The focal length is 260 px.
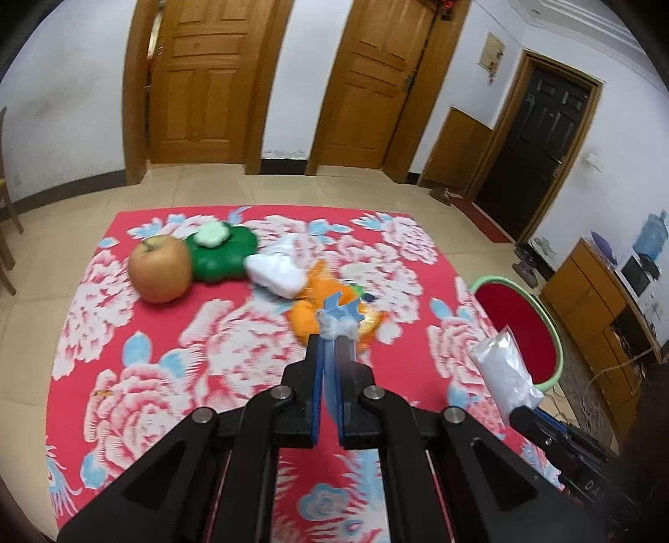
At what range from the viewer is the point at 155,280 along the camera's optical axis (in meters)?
0.19

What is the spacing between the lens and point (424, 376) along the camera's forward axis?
0.791 feet

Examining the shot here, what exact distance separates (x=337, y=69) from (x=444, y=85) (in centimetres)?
98.5

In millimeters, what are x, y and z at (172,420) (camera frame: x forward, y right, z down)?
(151, -126, 114)

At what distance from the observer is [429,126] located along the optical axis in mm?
1870

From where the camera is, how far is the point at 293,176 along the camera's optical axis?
1790mm

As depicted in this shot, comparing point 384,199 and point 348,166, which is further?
point 348,166

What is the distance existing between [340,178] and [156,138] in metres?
1.52

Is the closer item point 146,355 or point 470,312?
point 146,355

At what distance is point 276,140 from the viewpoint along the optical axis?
156.3 cm

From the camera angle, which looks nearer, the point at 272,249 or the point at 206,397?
the point at 206,397

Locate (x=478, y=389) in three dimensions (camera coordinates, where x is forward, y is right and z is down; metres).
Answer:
(0.239, 0.168, 0.130)

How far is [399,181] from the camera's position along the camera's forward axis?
224.4 centimetres

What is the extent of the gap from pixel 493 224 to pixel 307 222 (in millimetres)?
2631

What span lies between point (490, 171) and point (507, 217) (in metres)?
0.57

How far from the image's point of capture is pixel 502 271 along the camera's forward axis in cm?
161.2

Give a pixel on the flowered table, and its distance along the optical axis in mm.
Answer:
[234,346], 217 mm

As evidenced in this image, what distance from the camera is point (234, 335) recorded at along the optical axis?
22.6 centimetres
